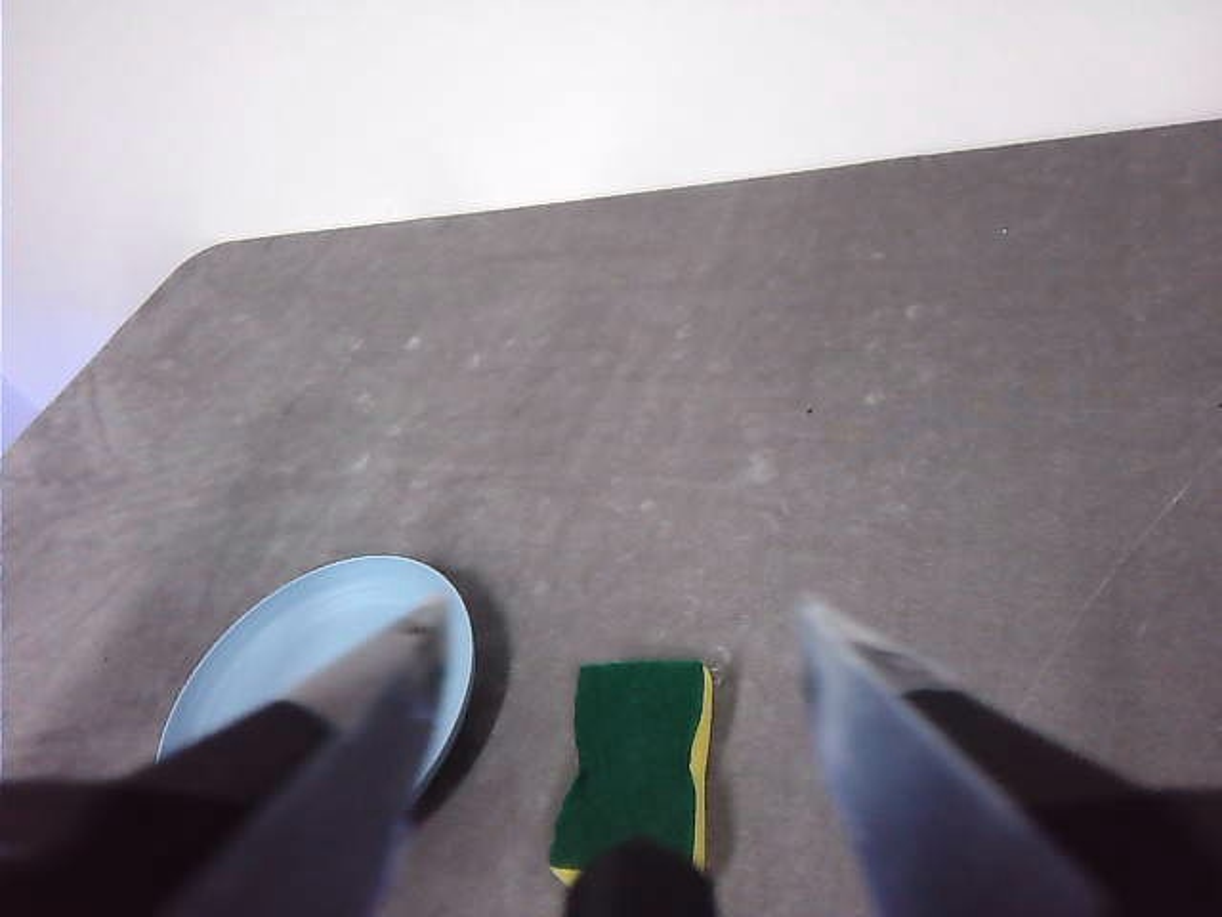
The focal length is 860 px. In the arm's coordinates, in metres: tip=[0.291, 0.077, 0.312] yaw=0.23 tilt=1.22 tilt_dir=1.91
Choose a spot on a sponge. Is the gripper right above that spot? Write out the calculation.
Sponge: at (634, 759)
Going straight down, the gripper lands: below the picture
Error right in the picture: about -0.065 m
Error up in the picture: about 0.123 m
Picture right, in the arm's axes = (cos(yaw), sin(yaw)) = (cos(0.23), sin(0.23)) = (0.974, 0.228)
Picture up, in the arm's axes = (-sin(yaw), cos(yaw)) = (-0.228, 0.974)
Move = error right * picture right + error up * picture up = -0.065 * (0.974, 0.228) + 0.123 * (-0.228, 0.974) = (-0.091, 0.105) m
New position = tip + move = (0.291, 0.077) + (-0.091, 0.105) = (0.200, 0.182) m
Length of the move = sqrt((-0.091)^2 + 0.105^2) = 0.139 m
Lined up (within 0.02 m)? 0.139 >= 0.02, so no
